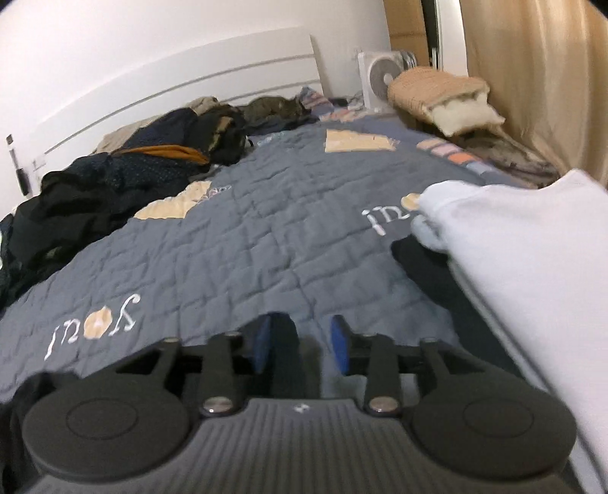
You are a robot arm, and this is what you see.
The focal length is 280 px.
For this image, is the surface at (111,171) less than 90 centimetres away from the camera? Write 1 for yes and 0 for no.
1
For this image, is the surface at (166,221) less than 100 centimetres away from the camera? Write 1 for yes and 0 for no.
1
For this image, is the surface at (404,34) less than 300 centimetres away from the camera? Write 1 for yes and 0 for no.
1
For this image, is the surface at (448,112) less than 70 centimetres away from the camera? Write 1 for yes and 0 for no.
0
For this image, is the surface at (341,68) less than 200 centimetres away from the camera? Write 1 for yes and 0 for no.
1
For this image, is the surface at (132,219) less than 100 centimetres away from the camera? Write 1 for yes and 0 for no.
1
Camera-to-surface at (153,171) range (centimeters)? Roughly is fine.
approx. 66 centimetres
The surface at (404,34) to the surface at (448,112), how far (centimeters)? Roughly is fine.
approx. 73 centimetres
